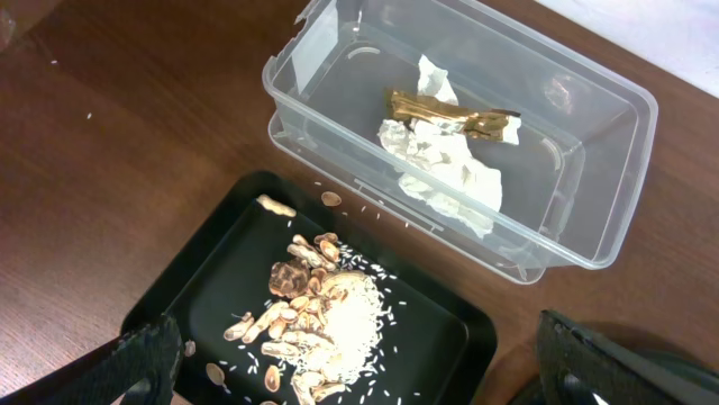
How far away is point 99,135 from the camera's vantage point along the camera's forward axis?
0.367 meters

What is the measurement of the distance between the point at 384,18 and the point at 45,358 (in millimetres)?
467

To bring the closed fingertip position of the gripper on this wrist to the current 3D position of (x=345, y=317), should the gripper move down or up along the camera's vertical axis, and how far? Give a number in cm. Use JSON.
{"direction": "down", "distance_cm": 7.0}

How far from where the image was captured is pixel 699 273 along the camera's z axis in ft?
1.303

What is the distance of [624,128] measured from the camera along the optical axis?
1.137 ft

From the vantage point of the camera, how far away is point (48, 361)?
304mm

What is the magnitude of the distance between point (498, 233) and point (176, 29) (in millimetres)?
413

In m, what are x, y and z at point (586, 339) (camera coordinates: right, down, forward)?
(0.047, 0.028, 0.075)

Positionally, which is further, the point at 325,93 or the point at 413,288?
the point at 325,93

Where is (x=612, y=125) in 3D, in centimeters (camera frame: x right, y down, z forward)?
(25.3, -7.9, 36.2)

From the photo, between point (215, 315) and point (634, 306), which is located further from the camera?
point (634, 306)

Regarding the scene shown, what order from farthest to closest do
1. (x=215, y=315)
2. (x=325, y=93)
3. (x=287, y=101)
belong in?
(x=325, y=93), (x=215, y=315), (x=287, y=101)

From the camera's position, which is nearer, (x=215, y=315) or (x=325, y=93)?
(x=215, y=315)

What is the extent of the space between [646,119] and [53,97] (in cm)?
58.0

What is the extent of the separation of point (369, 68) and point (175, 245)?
28.2 centimetres

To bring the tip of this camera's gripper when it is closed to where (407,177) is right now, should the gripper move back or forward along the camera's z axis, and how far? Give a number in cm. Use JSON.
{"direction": "forward", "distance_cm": 23.7}

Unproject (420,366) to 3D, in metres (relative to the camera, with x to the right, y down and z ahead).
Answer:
(0.056, 0.150, 0.335)

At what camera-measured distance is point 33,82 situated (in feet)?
1.238

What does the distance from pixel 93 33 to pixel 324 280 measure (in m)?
0.376

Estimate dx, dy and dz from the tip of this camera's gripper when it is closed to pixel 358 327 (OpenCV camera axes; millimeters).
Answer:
(0, 80, 239)

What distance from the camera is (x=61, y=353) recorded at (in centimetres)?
30.7

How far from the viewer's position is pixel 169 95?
1.276 feet

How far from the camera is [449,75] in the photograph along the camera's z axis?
432 millimetres

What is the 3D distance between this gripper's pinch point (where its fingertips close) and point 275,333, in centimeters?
25.2

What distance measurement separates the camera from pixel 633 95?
33.4cm

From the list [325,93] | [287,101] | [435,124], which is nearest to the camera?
[287,101]

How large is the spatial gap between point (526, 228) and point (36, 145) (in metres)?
0.462
